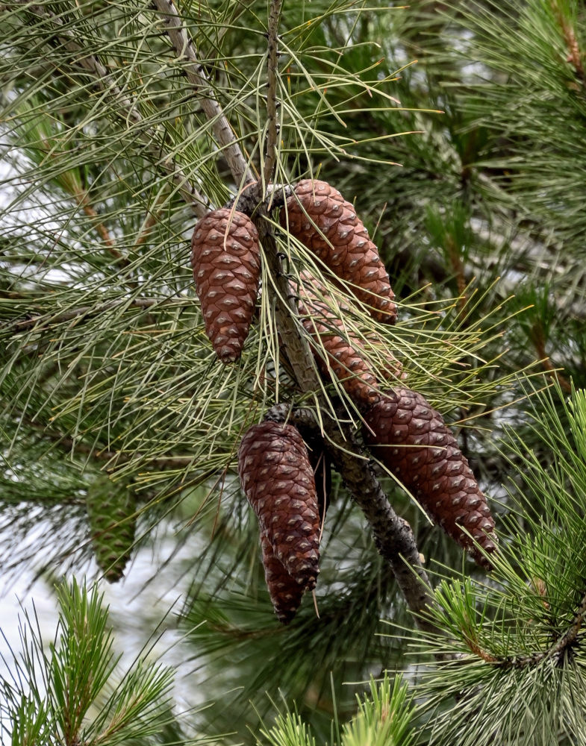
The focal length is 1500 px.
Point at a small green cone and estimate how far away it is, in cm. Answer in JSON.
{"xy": [111, 525], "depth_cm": 105.1}
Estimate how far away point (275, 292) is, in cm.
73.9
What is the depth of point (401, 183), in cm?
128.7
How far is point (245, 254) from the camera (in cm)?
69.2
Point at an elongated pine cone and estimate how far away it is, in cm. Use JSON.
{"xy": [430, 466], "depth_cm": 75.8}
